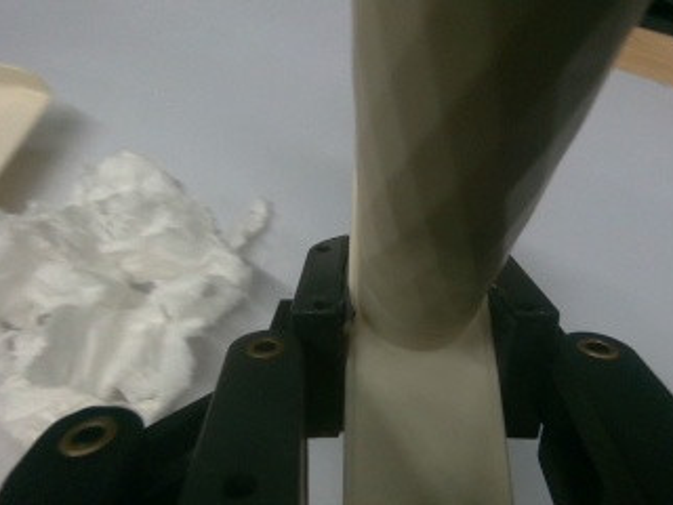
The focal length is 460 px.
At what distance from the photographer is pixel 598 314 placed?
19.8 cm

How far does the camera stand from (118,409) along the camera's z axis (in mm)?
64

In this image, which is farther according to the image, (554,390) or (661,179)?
(661,179)

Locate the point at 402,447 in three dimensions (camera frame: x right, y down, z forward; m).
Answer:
(0.010, 0.030, 0.070)

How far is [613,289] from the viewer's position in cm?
20.5

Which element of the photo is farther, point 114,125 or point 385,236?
point 114,125

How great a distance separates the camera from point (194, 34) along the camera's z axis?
338 mm

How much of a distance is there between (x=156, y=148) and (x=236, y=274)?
0.122 m

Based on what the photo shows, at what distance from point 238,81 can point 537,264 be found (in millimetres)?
219

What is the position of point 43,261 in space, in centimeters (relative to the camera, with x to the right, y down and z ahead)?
(-11.9, 0.4, 19.0)

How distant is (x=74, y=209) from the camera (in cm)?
22.4

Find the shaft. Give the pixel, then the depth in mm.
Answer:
(438, 316), 72 mm

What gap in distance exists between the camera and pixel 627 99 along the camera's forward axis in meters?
0.276

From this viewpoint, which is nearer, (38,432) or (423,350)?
(423,350)

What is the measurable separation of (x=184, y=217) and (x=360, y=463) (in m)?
0.170

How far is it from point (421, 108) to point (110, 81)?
327 mm

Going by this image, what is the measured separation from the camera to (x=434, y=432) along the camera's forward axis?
7.0 cm

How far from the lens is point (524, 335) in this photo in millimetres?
75
